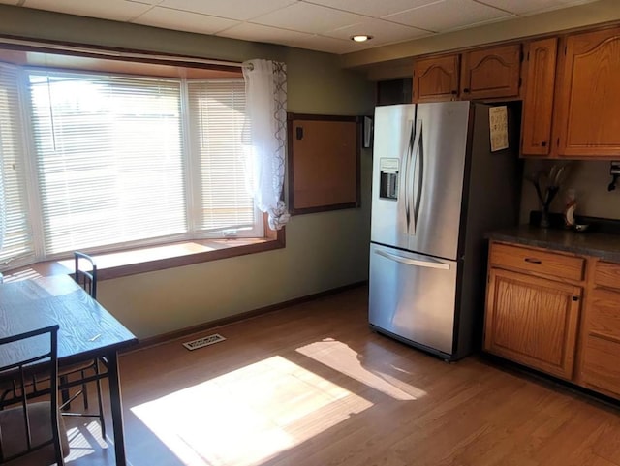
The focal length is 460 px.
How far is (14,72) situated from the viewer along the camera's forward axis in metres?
2.99

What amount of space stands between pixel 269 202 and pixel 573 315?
91.5 inches

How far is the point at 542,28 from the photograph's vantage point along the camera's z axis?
2.86 metres

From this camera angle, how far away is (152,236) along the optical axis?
3775mm

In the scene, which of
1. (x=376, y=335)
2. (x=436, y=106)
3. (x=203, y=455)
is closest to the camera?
(x=203, y=455)

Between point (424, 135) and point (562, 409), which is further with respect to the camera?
point (424, 135)

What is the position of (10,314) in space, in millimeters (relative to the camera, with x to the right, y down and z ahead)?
(-1302, 353, 2010)

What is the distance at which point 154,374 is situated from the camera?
10.00 feet

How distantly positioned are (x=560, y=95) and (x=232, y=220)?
8.74ft

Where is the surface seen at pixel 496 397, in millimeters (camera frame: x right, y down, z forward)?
(1108, 978, 2750)

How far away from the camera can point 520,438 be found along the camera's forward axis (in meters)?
2.37

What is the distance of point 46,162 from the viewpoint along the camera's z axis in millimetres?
3207

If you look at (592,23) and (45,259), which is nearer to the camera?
(592,23)

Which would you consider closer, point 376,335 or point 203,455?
point 203,455

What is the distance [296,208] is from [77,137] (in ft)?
6.03

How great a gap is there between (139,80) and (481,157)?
2575 millimetres

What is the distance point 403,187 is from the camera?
325 cm

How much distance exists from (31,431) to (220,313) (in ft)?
7.12

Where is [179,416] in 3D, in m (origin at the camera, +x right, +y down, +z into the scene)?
(-0.73, 1.02, 2.58)

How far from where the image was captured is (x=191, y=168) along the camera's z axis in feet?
12.7

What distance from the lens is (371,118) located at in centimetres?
463

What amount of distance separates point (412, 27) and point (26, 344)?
2940 mm

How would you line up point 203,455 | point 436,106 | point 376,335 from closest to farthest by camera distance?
point 203,455, point 436,106, point 376,335
